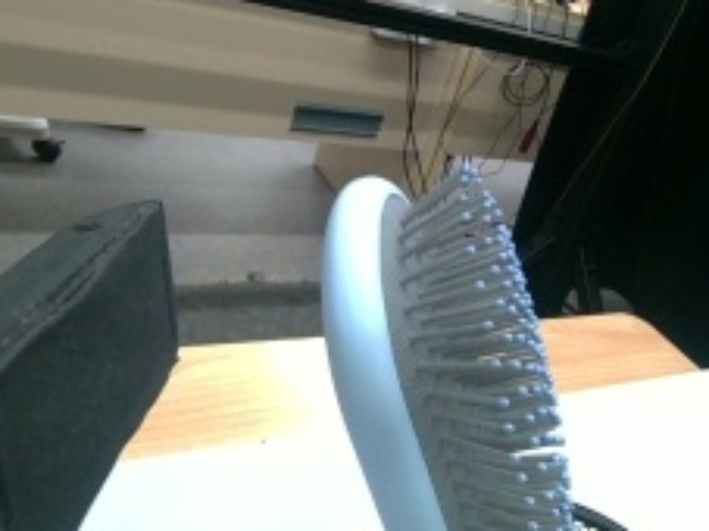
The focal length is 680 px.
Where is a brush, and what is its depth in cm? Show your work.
Location: (429, 320)
Edge pixels: (334, 388), (544, 353)
Size in pixels = sqrt((544 - 334)^2 + (388 - 353)^2) = 213 px
True size ≈ 4.1 cm
Distance from the camera = focal length * true size / size in pixels = 680 * 4.1 / 213 = 13.1 cm
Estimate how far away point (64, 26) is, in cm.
116.4
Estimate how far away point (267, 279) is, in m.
1.558
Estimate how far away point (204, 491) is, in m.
0.299
